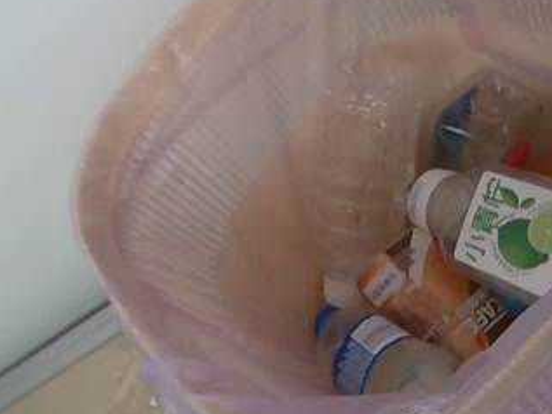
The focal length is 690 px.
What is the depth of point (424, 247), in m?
0.401
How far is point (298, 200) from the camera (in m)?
0.455
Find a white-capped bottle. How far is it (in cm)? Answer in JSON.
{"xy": [509, 225], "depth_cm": 36.1}
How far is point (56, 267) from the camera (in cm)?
75.7
